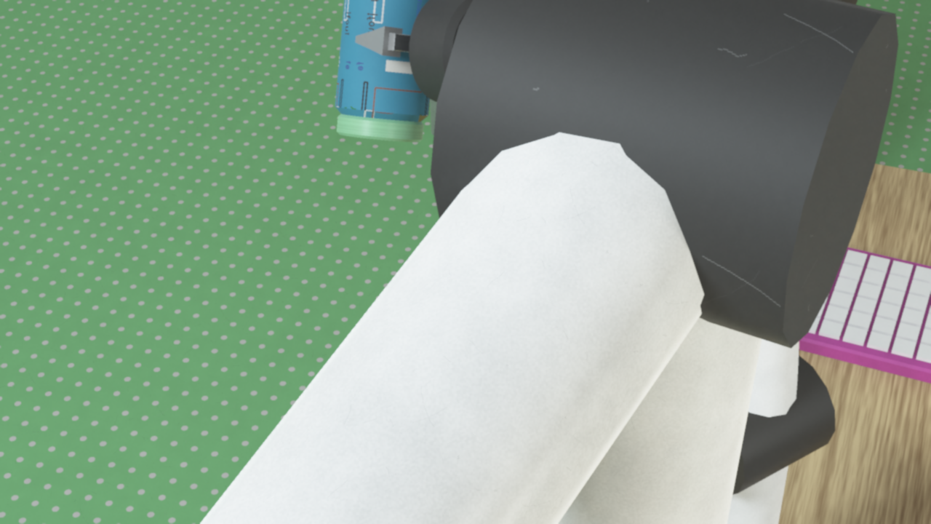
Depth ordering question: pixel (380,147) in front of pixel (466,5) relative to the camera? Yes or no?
no
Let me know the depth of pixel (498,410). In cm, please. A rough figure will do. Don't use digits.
thirty-six centimetres
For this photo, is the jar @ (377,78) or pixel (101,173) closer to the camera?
the jar @ (377,78)
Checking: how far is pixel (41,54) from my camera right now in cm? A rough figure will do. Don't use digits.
two hundred eighty centimetres
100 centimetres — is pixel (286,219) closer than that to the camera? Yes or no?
no
